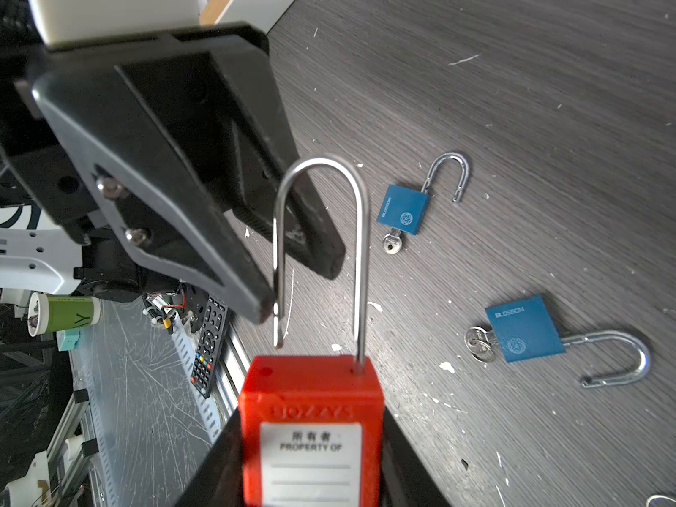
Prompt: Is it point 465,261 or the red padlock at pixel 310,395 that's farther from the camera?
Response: Point 465,261.

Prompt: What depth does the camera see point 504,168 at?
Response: About 0.232 m.

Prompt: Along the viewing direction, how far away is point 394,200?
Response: About 0.261 m.

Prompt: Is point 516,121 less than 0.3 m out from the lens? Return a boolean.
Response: True

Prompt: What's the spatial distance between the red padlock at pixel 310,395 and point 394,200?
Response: About 0.211 m.

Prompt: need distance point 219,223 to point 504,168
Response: About 0.228 m.

